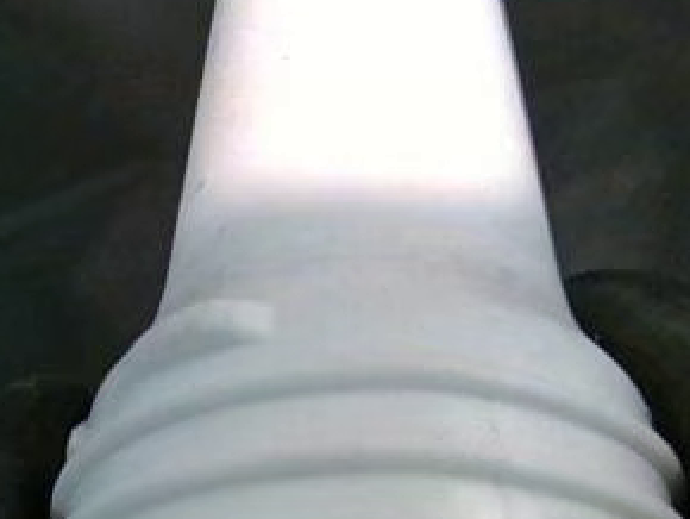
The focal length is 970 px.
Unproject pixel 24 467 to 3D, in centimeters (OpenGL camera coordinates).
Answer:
(-2.4, -1.5, -6.9)

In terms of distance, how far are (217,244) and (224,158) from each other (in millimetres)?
10

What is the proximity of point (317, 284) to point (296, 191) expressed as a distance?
1.3cm

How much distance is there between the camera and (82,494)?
2.43 inches

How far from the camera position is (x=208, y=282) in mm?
76

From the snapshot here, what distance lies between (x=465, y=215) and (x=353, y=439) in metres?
0.027

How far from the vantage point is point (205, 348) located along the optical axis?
2.53 inches

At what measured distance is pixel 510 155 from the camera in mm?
89

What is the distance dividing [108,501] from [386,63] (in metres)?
0.048

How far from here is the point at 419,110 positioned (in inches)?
3.35

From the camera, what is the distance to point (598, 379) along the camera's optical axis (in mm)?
66

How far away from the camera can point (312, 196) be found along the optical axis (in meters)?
0.077

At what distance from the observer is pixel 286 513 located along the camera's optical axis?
0.056 metres

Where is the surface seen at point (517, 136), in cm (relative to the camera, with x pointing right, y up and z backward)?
(1.6, 1.2, -9.4)

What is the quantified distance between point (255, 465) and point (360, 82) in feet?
0.134

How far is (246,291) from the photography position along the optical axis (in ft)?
0.226

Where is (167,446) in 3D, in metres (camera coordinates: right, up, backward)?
(-0.011, -0.012, -0.059)
